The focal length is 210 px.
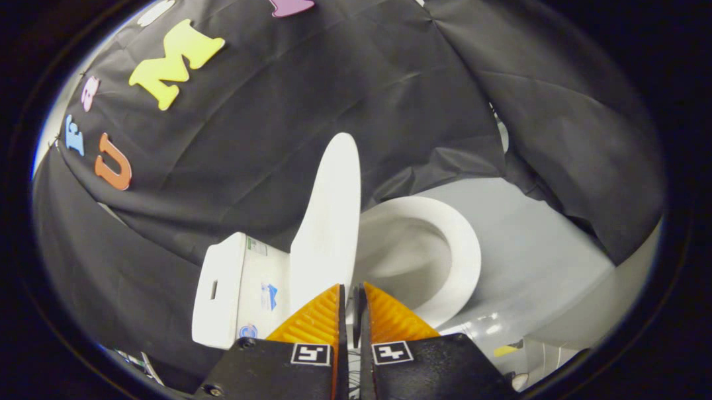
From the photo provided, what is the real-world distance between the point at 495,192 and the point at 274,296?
36.44 inches

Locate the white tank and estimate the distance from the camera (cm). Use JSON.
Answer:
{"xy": [220, 291], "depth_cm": 37.7}

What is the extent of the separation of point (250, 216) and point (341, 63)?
3.211ft

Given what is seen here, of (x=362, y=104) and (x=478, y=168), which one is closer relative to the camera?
(x=362, y=104)

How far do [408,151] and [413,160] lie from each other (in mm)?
78

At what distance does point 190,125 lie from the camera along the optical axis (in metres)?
0.63

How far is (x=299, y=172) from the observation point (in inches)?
38.17

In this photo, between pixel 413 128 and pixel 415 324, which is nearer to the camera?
pixel 415 324

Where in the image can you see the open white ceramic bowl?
(452,251)

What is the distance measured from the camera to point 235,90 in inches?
23.68

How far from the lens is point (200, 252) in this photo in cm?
109.2

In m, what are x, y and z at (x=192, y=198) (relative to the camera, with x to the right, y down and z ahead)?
(-0.859, -0.014, 0.881)

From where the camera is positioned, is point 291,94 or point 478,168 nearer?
point 291,94

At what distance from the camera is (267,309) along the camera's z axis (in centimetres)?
40.4

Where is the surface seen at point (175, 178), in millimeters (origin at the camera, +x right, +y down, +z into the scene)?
(-897, -123, 768)

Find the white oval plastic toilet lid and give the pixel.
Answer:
[329, 217]

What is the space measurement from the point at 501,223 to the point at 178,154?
1.41 metres

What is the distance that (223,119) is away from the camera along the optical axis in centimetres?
67.1

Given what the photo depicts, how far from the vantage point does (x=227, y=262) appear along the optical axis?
44.5 centimetres

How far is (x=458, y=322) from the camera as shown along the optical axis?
19.81 inches
